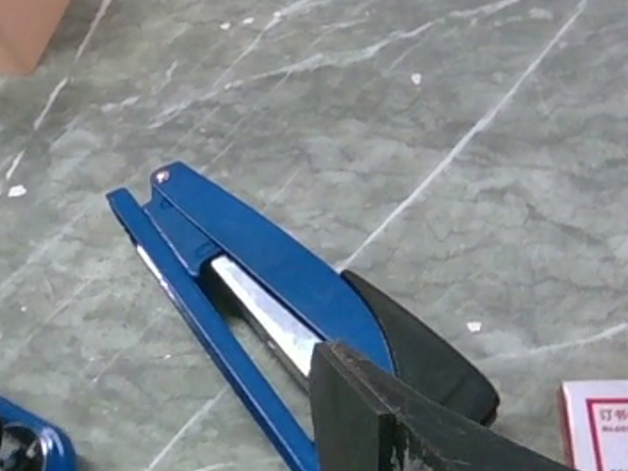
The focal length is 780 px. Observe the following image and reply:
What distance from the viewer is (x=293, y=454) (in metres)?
0.241

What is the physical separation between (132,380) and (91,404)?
0.059ft

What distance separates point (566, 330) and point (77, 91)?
23.3 cm

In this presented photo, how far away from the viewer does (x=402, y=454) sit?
9.3 centimetres

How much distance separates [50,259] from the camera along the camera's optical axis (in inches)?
12.30

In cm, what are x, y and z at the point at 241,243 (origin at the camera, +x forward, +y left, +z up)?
(27.1, 2.6, -0.3)

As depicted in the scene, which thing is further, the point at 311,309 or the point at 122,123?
the point at 122,123

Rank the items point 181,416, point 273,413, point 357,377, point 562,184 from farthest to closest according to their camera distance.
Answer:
point 562,184 → point 181,416 → point 273,413 → point 357,377

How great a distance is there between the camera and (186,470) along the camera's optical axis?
0.858ft

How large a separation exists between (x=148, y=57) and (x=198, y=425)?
17.8cm

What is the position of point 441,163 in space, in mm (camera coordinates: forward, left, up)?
(304, -46, 27)

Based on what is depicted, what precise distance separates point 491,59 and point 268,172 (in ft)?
0.319

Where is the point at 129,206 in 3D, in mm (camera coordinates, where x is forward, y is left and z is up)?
(279, 68, 11)

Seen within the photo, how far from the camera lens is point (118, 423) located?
273 mm

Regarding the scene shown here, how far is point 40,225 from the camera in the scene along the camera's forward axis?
1.056 feet

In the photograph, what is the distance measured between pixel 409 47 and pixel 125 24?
137 mm

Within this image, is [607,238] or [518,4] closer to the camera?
[607,238]

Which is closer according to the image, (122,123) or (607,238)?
(607,238)

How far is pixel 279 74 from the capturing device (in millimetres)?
338

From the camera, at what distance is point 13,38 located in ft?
1.146

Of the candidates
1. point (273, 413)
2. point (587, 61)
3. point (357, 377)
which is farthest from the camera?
point (587, 61)

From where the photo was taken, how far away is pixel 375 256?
29.0 centimetres

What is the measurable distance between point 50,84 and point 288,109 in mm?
121
